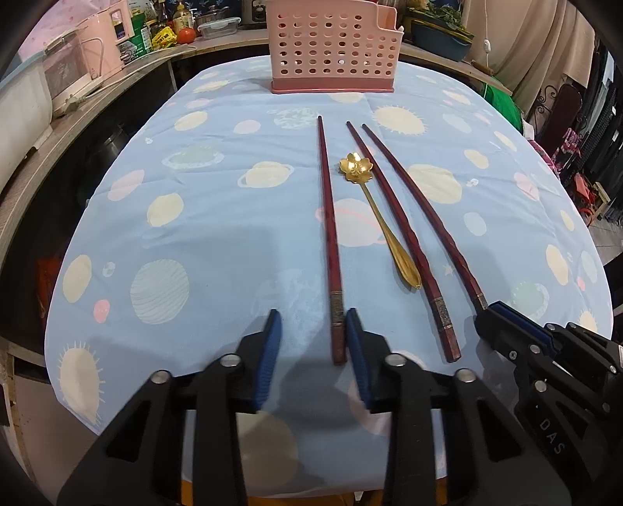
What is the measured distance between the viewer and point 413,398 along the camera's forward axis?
0.06 m

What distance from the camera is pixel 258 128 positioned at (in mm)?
224

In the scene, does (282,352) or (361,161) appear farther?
(361,161)

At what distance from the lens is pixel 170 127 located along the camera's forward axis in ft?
0.78

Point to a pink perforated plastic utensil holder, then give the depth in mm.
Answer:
[335, 47], 224 mm

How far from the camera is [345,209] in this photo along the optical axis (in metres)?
0.17

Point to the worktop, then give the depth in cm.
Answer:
(218,241), 15.2 cm

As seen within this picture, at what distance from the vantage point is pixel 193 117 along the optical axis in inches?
9.76

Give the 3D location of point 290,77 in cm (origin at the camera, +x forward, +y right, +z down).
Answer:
(26.2, -3.0, -23.8)

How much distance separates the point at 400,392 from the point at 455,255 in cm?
12.0

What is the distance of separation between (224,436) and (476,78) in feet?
3.02

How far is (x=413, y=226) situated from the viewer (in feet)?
0.53

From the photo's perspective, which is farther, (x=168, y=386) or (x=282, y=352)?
(x=282, y=352)

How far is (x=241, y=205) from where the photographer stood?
0.553 ft

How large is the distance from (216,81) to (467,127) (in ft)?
1.39

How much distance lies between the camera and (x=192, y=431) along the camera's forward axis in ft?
0.29

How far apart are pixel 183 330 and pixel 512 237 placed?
26.5 centimetres

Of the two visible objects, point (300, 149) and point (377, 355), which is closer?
point (377, 355)

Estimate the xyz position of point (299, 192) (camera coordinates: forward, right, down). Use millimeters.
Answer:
(175, -10, -45)
